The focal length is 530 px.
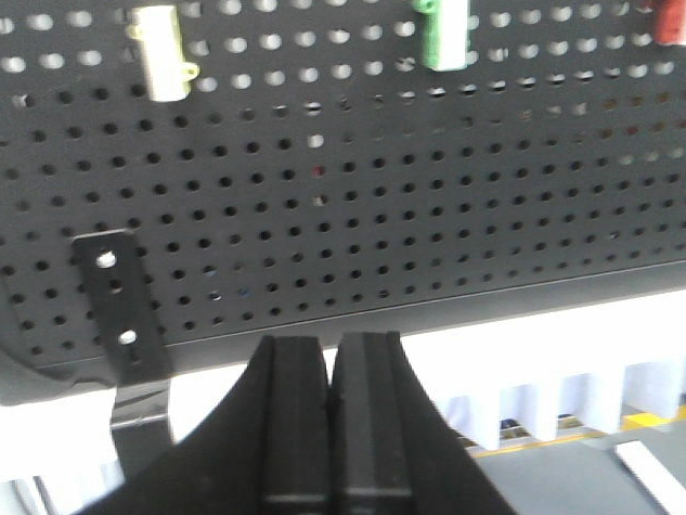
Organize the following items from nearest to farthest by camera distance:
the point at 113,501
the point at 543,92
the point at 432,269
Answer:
the point at 113,501 → the point at 543,92 → the point at 432,269

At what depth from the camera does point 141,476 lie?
0.07 m

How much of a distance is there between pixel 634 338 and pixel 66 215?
1.070ft

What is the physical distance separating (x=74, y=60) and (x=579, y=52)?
0.786 feet

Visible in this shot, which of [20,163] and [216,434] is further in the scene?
[20,163]

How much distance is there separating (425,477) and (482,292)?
263 millimetres

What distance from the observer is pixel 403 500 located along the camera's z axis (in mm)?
68

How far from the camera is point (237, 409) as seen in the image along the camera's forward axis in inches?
3.25

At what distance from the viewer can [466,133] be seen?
274mm

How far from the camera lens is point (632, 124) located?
292 mm

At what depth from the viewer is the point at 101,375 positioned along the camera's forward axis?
292 mm

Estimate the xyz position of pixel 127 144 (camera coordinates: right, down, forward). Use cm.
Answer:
(-10.0, -5.2, 24.3)

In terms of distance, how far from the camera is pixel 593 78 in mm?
276

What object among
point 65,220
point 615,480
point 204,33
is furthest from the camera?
point 615,480

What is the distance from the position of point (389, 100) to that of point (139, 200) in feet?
0.43

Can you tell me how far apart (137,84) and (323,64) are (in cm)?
8.5

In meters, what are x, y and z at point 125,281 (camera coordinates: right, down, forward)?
(-0.110, 0.012, 0.269)

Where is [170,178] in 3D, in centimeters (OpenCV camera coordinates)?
(-8.3, -3.8, 25.4)

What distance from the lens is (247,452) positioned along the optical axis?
73 mm

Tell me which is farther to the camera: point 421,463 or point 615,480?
point 615,480

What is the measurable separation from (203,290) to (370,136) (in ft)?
0.39

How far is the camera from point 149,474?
0.07 metres
